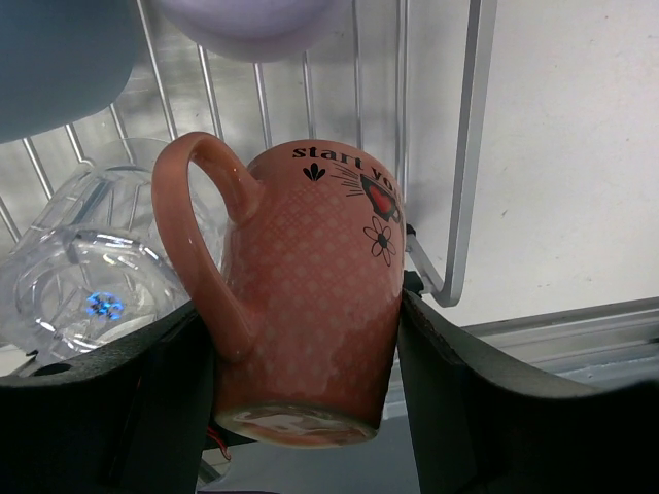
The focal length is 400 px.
Question: dist the spot at (424,471) to the spot at (429,199) (m)? Roughly is fine. Answer in JSON.
Answer: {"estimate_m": 0.21}

Question: dist the spot at (585,369) to the spot at (307,172) (m)? Roughly is fine. Answer in JSON.
Answer: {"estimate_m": 0.42}

Question: dist the spot at (443,104) to the spot at (112,297) (m)? Roughly is fine. Answer in JSON.
Answer: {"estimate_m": 0.22}

Question: How far does the spot at (112,297) lie from the point of view of this shot (m)? Roughly is fine. Answer in JSON.
Answer: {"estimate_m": 0.14}

Question: So which is further, the spot at (424,471) or the spot at (429,199)? Answer in JSON.
Answer: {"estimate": "spot at (429,199)"}

Question: I need to know: is the spot at (443,104) over 0.5 meters from the camera? Answer in JSON.
Answer: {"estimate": false}

